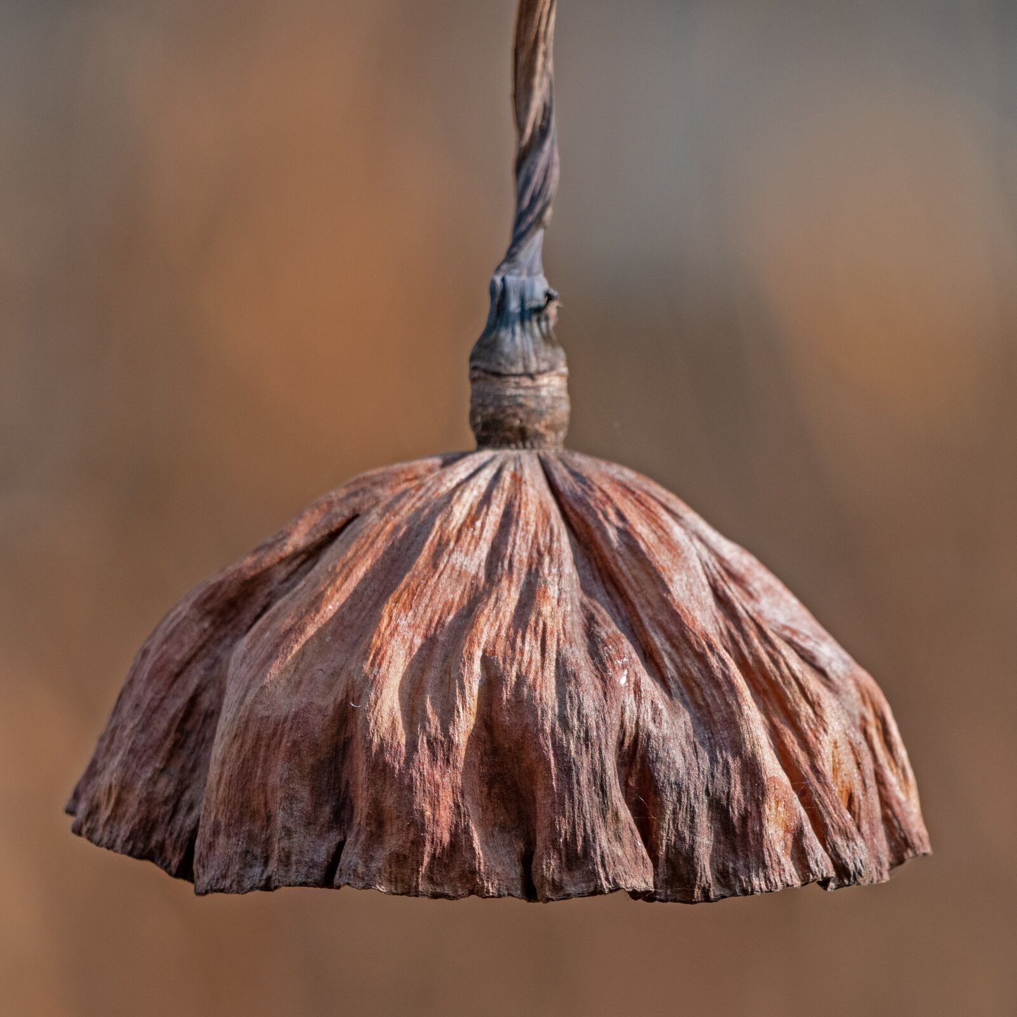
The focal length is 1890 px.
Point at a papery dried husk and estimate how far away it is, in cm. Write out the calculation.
Position in the image: (501, 706)
Endpoints: (122, 694), (891, 718)
Apparent span = sqrt((891 - 122)**2 + (718 - 694)**2) = 769 px
True span ~ 8.5 cm
Depth = focal length * true span / apparent span = 1890 * 8.5 / 769 = 20.9 cm
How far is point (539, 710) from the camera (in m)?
0.198
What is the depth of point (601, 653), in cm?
20.6
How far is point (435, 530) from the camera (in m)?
0.217
